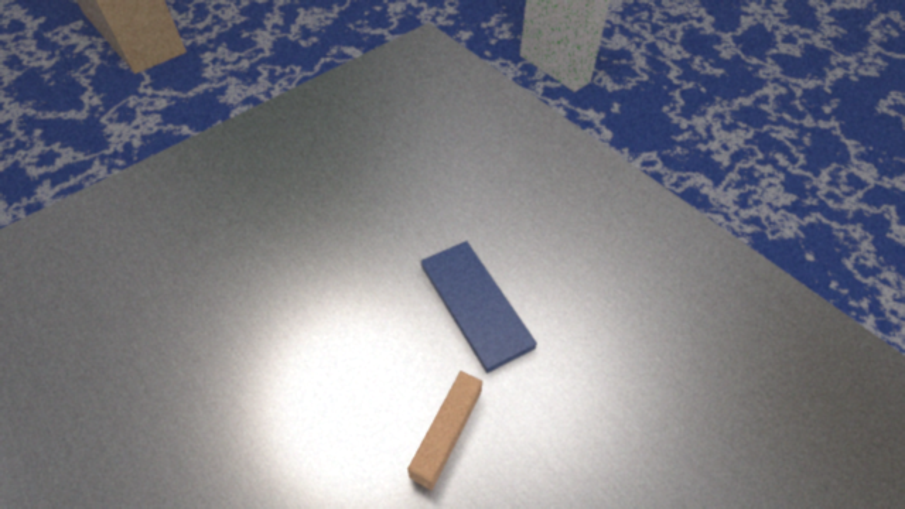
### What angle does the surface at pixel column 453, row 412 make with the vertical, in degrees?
90 deg

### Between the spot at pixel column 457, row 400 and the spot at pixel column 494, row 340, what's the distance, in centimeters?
4 cm

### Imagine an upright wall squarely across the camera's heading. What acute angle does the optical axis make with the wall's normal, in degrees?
54 deg

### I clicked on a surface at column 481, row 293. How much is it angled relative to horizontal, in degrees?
0 deg

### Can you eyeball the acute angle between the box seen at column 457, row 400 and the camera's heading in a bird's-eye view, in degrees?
27 deg

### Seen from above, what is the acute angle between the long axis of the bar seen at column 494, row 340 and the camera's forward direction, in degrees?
29 deg

